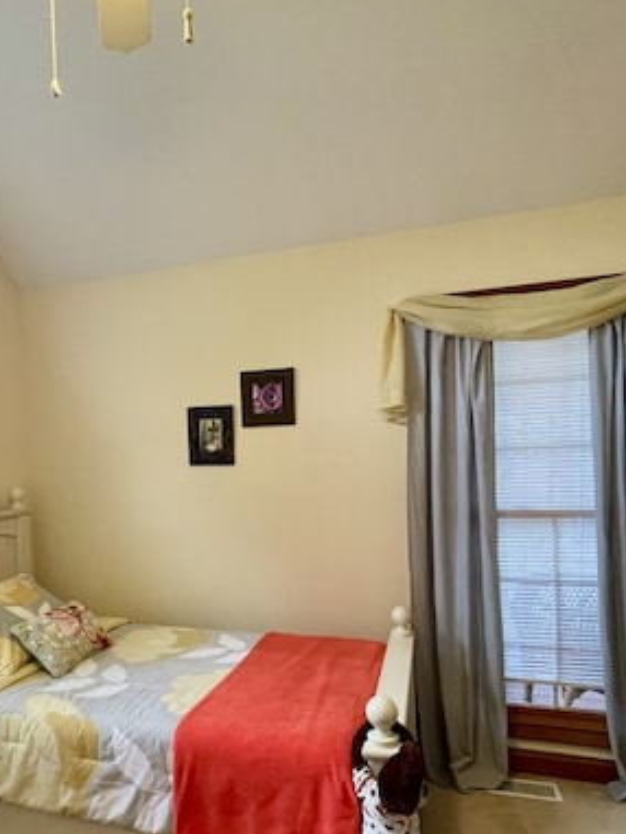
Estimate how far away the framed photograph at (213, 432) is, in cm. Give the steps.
Edge pixels: (210, 405), (210, 466)
Physical size ≈ 31.2 cm
Size in the image = 466 - 405 = 61 px
Focal length ≈ 610 px
Depth = focal length * physical size / size in the image = 610 * 31.2 / 61 = 312.0 cm
